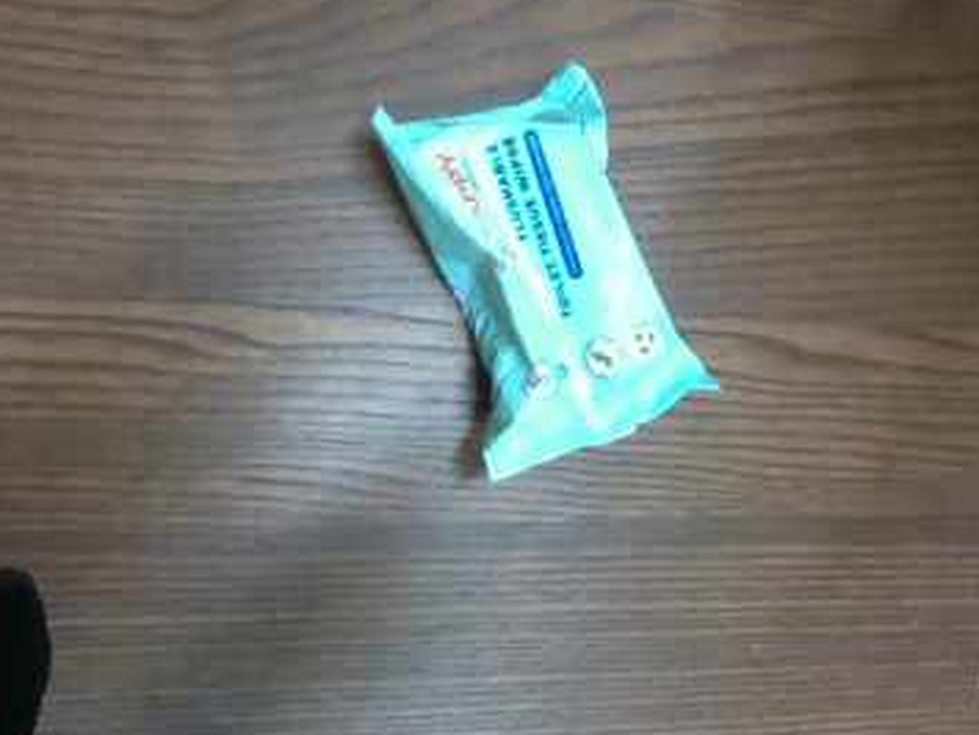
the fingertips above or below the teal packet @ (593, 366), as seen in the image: below
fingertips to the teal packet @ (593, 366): 19.4 cm
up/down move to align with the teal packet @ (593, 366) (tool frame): down by 7.1 cm
